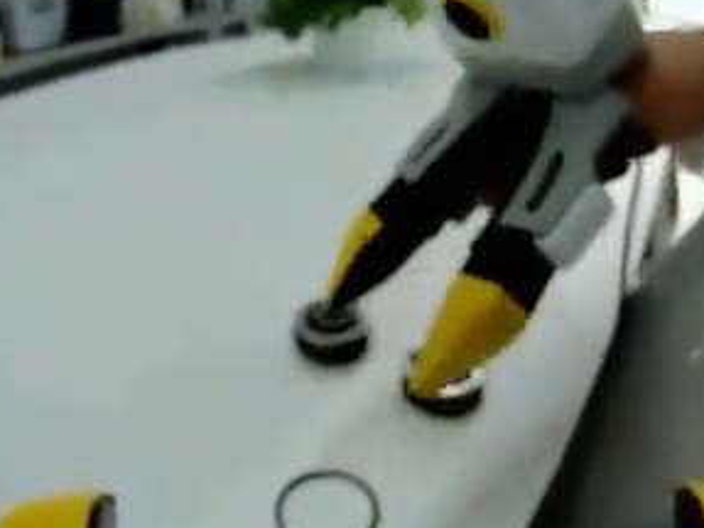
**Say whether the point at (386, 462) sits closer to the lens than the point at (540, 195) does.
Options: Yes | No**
No

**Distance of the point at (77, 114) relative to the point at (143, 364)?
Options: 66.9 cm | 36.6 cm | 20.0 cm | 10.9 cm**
66.9 cm

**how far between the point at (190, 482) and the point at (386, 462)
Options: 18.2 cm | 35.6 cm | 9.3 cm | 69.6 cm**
9.3 cm

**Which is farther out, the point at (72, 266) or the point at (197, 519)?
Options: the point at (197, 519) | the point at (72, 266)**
the point at (72, 266)

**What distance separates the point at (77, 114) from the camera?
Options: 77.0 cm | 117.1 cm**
77.0 cm

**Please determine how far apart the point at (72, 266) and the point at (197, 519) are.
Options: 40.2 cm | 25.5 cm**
25.5 cm

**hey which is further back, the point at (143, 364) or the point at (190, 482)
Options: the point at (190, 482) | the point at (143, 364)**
the point at (143, 364)

